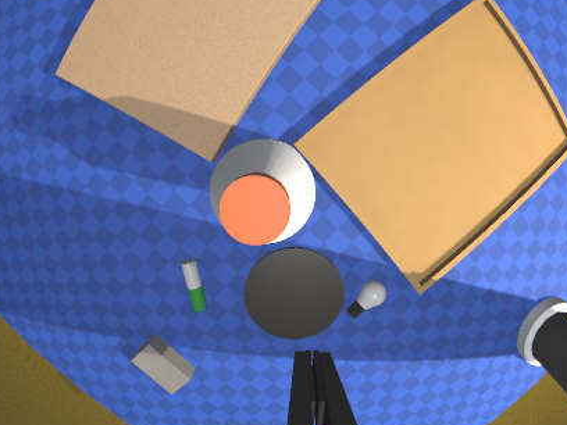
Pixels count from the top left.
Operator: What distance separates the battery at 193,285 from the box at 200,14? No need to be exact.
Robot: About 0.24 meters, straight-line.
Operator: How far is the box at 200,14 from where the picture was taken? No need to be exact.
Robot: 0.26 meters from the camera.
Operator: From the camera, how far is the bottle at 259,195? No need to be exact.
Robot: It's 0.15 meters away.
Operator: What is the depth value of the battery at 193,285? No need to be exact.
Robot: About 0.32 meters from the camera.
Operator: How far is the tray at 444,142 from where the picture was taken? No need to be exact.
Robot: 0.30 meters.
Operator: How far does the bulb at 367,299 lie from the point of view of this shot? No need to be exact.
Robot: Estimated at 0.31 meters.
Operator: Give me the depth of the spot at 549,106. No need to be exact.
Robot: Its depth is about 0.29 meters.
Operator: Which of the coaster at 293,293 and the spot at 245,43 is the camera farther from?
Robot: It's the coaster at 293,293.
